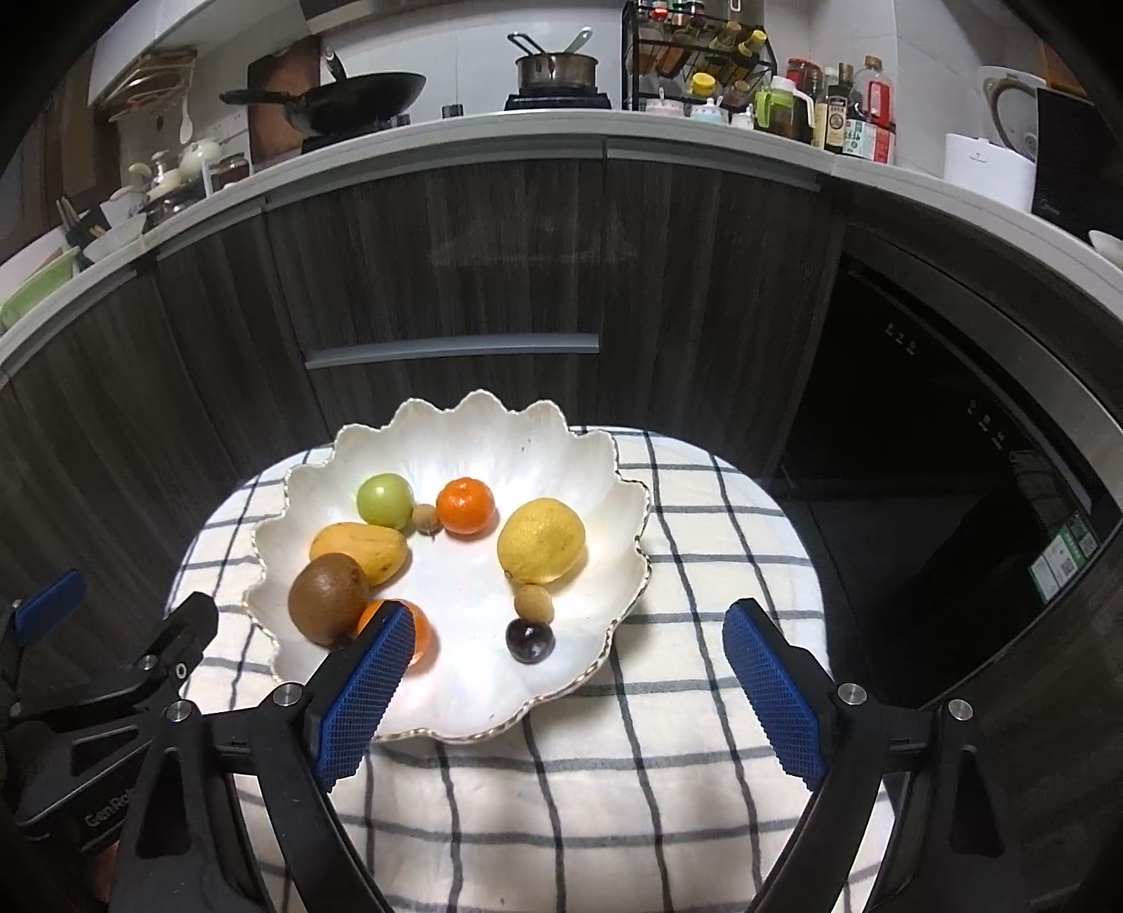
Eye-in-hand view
Given that the green fruit at (384, 502) won't move, must the dark appliance at (895, 508) go left or right to reach it?
Answer: left
Along the camera's depth axis, is the green fruit at (384, 502) farther or closer than the checked cloth at (641, 791)?
Answer: farther
Answer farther or closer: relative to the camera, which way must the dark appliance at (895, 508) move to reach the green fruit at (384, 502)?
Answer: closer
With the lemon at (540, 546) as the destination, does the dark appliance at (895, 508) travel closer to the camera or farther from the camera?
Answer: closer
